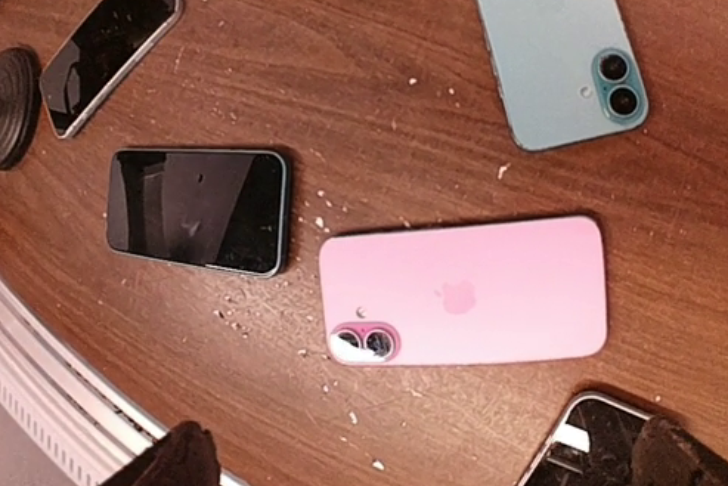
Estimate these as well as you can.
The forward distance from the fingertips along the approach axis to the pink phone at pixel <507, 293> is 13.6 centimeters.
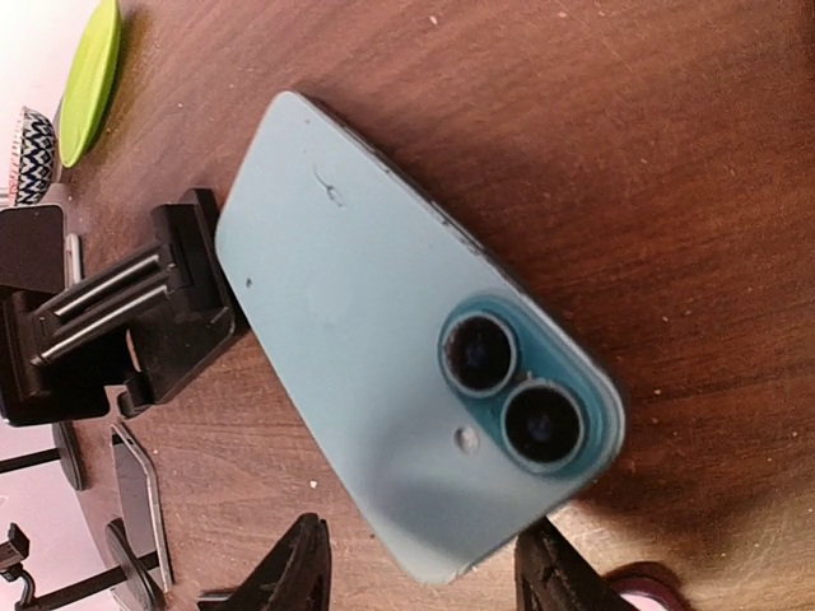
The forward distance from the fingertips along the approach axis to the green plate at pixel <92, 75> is 26.2 centimeters.
